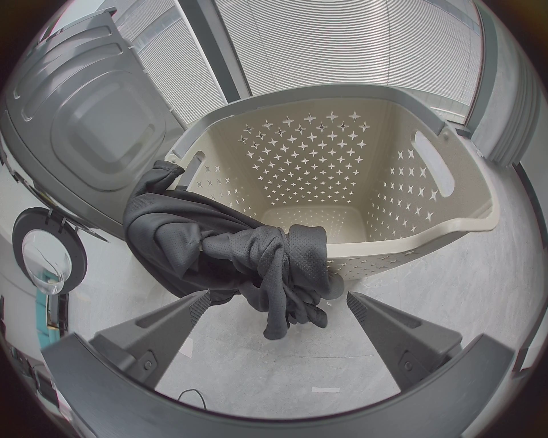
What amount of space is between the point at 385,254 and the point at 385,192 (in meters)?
0.243

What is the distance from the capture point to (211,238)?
125 mm

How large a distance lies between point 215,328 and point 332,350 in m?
0.336

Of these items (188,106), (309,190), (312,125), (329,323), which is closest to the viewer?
(312,125)

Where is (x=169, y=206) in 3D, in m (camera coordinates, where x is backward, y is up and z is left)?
(-0.137, 0.014, 0.111)

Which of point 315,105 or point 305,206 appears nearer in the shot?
point 315,105

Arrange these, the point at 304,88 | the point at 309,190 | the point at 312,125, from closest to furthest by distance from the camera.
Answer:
the point at 304,88
the point at 312,125
the point at 309,190

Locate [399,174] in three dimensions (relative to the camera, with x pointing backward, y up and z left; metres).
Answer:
(-0.207, 0.078, -0.220)

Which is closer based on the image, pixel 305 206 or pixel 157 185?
pixel 157 185

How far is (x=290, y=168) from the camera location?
13.83 inches

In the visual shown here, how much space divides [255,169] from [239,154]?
58mm

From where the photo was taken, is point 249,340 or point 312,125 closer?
point 312,125

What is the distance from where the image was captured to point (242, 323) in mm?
363

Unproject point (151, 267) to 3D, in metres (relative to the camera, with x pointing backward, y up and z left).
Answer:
(-0.144, -0.060, 0.151)

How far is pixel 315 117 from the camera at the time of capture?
0.756 ft

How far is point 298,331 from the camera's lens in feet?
1.055

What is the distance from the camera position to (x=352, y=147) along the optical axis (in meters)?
0.264

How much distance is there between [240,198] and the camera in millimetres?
381

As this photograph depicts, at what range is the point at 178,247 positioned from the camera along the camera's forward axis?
0.113 metres

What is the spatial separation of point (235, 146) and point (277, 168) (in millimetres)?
113

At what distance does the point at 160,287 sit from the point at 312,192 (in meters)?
0.690

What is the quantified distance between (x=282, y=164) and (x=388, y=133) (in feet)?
0.760

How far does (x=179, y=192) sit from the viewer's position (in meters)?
0.174
